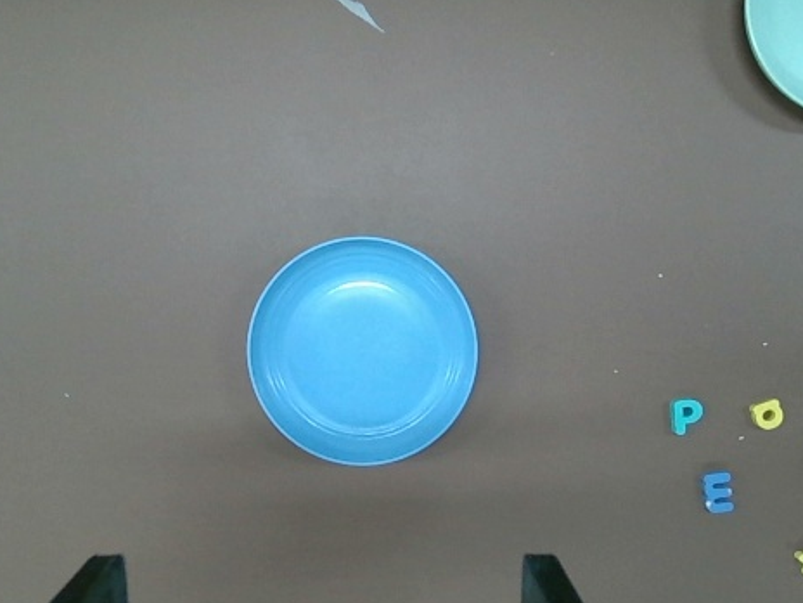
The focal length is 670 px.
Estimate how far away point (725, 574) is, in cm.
60.8
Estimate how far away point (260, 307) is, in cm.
57.3
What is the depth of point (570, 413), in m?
0.60
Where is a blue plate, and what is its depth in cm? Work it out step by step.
Location: (360, 333)
Opposite edges: (248, 351), (476, 351)
Size in the image = 476 − 248 = 228 px
Actual size ≈ 19.6 cm
Distance = focal length × actual size ÷ size in the image = 670 × 19.6 ÷ 228 = 57.6 cm
